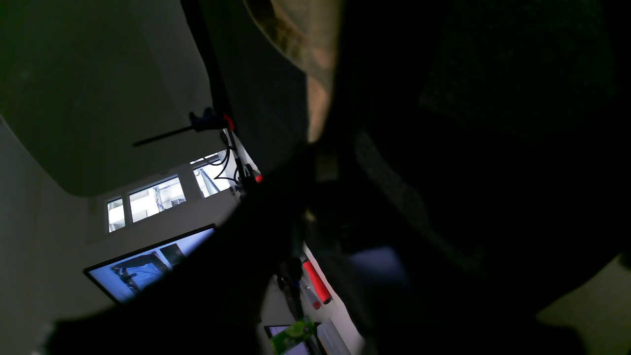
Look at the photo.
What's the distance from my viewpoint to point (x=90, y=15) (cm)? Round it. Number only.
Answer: 54
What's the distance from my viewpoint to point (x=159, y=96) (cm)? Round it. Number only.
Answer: 68
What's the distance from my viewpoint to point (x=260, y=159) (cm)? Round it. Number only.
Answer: 52
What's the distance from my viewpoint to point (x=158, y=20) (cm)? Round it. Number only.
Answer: 59
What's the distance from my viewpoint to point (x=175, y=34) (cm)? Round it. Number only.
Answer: 62
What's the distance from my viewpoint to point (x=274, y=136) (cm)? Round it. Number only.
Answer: 37
